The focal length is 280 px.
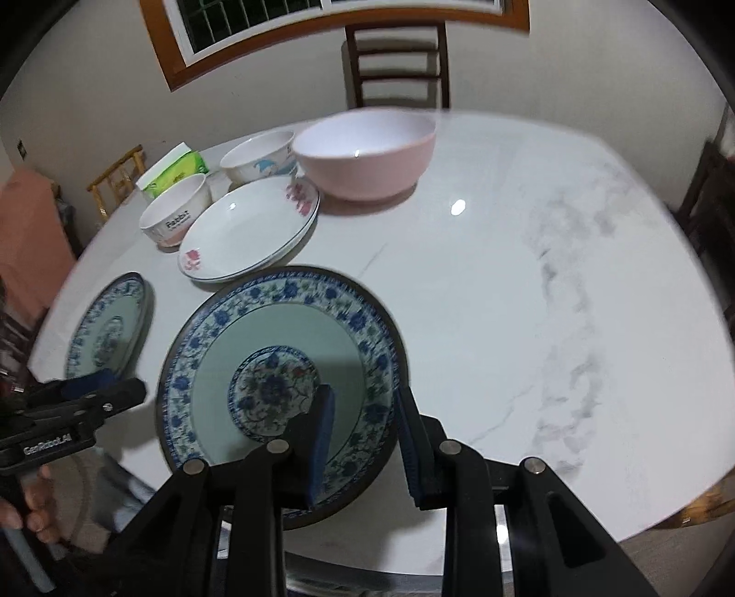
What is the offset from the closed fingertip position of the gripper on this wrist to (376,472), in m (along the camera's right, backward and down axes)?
(0.006, -0.005, 0.046)

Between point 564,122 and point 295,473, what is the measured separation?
1.465 meters

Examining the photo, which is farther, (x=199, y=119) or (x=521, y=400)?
(x=199, y=119)

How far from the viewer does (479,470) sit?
63mm

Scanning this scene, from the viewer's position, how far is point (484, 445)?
0.152 m

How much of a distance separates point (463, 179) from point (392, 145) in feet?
0.316

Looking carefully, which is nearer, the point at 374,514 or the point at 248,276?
the point at 374,514

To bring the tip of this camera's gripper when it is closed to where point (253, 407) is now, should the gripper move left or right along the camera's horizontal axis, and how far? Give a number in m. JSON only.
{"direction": "left", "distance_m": 0.079}

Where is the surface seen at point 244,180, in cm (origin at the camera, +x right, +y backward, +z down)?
(-15.5, -31.6, -18.0)

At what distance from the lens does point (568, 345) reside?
0.573ft

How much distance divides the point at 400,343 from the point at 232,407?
0.130 metres

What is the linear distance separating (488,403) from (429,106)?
1.185 metres

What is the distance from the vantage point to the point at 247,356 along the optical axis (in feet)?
0.679

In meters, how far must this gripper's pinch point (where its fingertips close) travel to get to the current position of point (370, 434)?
0.041

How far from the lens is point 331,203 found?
1.009 ft

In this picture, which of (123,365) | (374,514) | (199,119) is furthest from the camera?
(199,119)

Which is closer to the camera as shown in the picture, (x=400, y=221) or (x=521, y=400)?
(x=521, y=400)

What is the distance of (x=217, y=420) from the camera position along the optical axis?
7.12 inches

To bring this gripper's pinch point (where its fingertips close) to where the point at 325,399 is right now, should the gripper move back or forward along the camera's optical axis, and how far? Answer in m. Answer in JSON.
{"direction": "back", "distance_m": 0.024}

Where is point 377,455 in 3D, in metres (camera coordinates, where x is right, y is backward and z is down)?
(0.008, -0.142, 0.076)

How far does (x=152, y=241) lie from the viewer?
36.0 centimetres

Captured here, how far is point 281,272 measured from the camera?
22.7cm

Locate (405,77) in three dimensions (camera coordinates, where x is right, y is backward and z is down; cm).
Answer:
(15.0, -71.6, -84.2)

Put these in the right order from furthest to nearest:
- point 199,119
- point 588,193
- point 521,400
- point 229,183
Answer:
1. point 199,119
2. point 229,183
3. point 588,193
4. point 521,400

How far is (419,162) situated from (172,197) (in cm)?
35.3

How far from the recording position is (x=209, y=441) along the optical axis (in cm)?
17.1

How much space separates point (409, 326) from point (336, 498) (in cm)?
12.9
